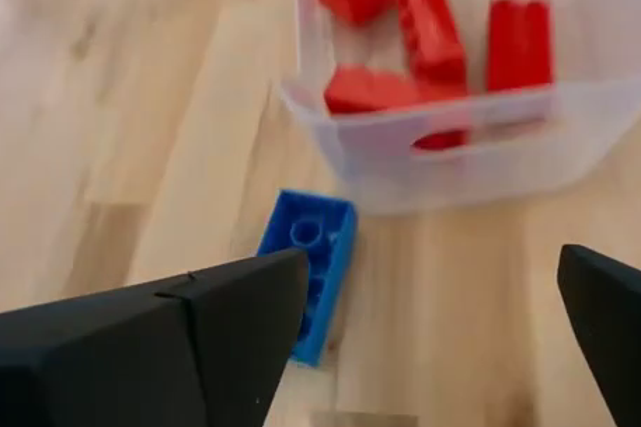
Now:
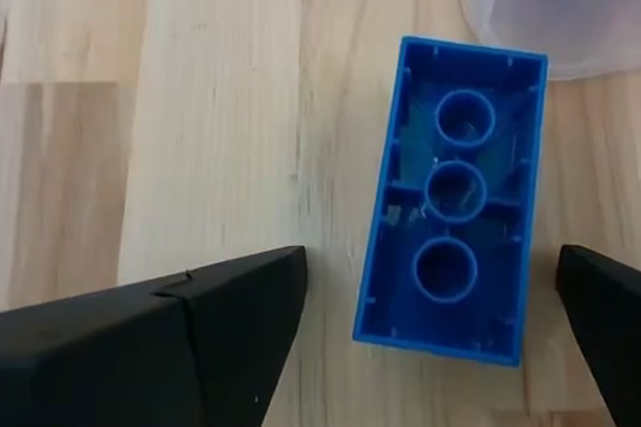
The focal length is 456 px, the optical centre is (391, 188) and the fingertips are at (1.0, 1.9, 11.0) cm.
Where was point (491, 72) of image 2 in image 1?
[322, 213]
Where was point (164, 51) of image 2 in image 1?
[170, 189]
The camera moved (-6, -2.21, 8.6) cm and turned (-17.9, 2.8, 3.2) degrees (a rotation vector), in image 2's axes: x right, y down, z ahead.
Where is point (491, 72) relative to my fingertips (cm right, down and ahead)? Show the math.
In image 1: (322, 213)
Lens distortion: small
Without the rotation = (322, 213) rotated by (17.9, -2.8, -3.2) degrees = (294, 72)
Shift in x = 294 - 491 = -197 px
Pixels from centre = 294 - 391 = -97 px
Depth = (focal length × move right - pixels from centre × move ahead) / shift = (456 × (-6) - (-97) × 8.6) / (-197) = (-2736 - (-834.2)) / (-197) = -1901.8 / (-197) = 9.7 cm
Right of the camera = (x - centre x) × depth / focal length = (491 - 391) × 9.7 / 456 = 2.1 cm
Down from the camera = (y - centre y) × depth / focal length = (72 - 188) × 9.7 / 456 = -2.5 cm
Offset = (right, down, depth) - fingertips = (2.1, -2.5, 9.7) - (1.0, 1.9, 11.0) = (1.1, -4.4, -1.3) cm
Between the fingers? no
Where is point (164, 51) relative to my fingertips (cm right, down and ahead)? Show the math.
In image 1: (170, 189)
Lens distortion: small, but the point shifts too little to triangulate reliably
Depth ≈ 12.2 cm
Right of the camera = (x - centre x) × depth / focal length = (164 - 391) × 12.2 / 456 = -6.1 cm
Down from the camera = (y - centre y) × depth / focal length = (51 - 188) × 12.2 / 456 = -3.7 cm
Offset = (right, down, depth) - fingertips = (-6.1, -3.7, 12.2) - (1.0, 1.9, 11.0) = (-7.1, -5.6, 1.2) cm
Between the fingers? no
